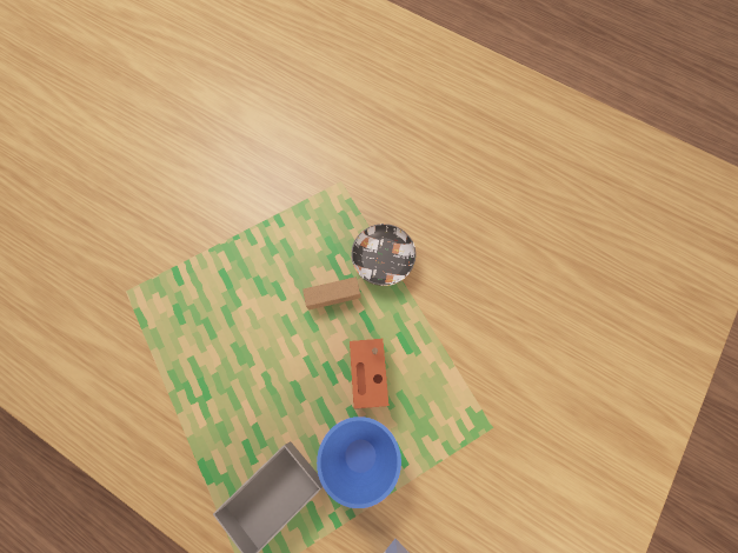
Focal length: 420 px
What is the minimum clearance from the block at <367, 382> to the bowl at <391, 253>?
approximately 8.1 centimetres
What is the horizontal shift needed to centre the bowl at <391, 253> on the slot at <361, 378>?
approximately 18.7 centimetres
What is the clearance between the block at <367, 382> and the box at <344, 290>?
approximately 6.6 centimetres
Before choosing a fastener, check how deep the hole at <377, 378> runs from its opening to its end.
approximately 1.3 centimetres
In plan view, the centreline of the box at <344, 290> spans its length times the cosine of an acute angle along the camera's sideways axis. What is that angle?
approximately 13°
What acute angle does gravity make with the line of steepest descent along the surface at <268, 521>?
approximately 90°
